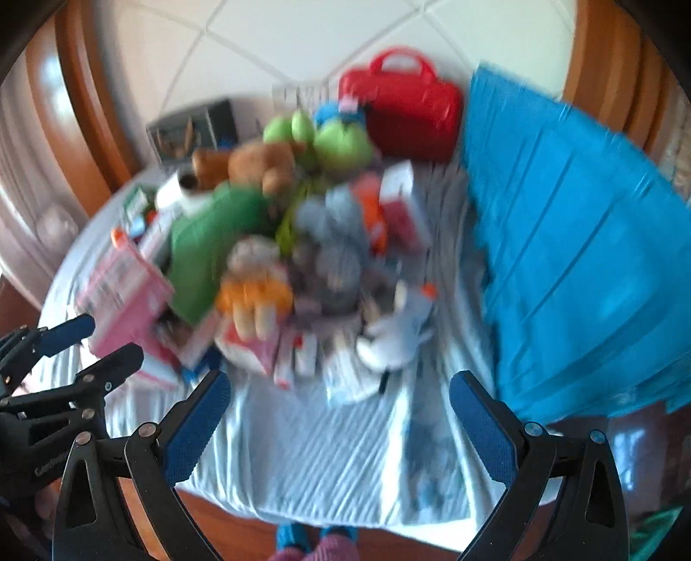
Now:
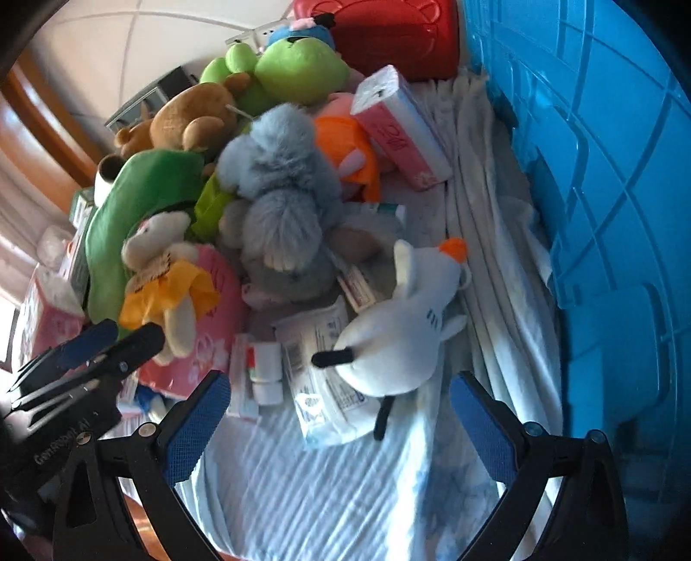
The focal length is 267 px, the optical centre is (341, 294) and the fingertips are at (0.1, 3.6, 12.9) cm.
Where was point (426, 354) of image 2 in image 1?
[410, 349]
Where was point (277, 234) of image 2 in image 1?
[340, 270]
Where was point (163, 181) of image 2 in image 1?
[251, 212]
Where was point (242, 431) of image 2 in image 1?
[277, 396]
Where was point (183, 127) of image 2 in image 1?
[262, 174]
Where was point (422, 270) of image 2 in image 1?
[411, 300]
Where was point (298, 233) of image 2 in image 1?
[350, 270]
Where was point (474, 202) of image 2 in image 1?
[444, 264]
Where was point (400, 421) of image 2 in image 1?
[391, 391]
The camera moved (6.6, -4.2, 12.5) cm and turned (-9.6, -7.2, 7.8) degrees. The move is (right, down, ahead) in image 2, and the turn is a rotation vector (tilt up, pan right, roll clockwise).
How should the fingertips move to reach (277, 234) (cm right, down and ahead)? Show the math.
Same point in image 1: (340, 270)
Lens distortion: small
Without the rotation = (340, 270) rotated by (9.6, 7.2, -7.8) degrees = (368, 222)
Parallax in x = 368 - 277 = 91 px
Pixels from centre = 368 - 341 = 27 px
Depth = (focal length * move right - pixels from centre * move ahead) / parallax = (267 * 6.6 - 27 * 12.5) / 91 = (1762.2 - 337.5) / 91 = 1424.7 / 91 = 15.7 cm
Right of the camera ~ -3.8 cm
Down from the camera ~ -3.7 cm
From the fingertips = (right, down, depth) - fingertips = (-3.8, -3.7, 15.7) - (0.1, 3.6, 12.9) = (-3.9, -7.3, 2.8) cm
Between the fingers? no
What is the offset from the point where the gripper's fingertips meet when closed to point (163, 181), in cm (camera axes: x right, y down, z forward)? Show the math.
Same point in image 1: (251, 212)
Lens distortion: too large to triangulate
Estimated depth ~ 18.2 cm
Right of the camera ~ -15.7 cm
Down from the camera ~ -10.0 cm
From the fingertips = (right, down, depth) - fingertips = (-15.7, -10.0, 18.2) - (0.1, 3.6, 12.9) = (-15.8, -13.6, 5.3) cm
Between the fingers? no
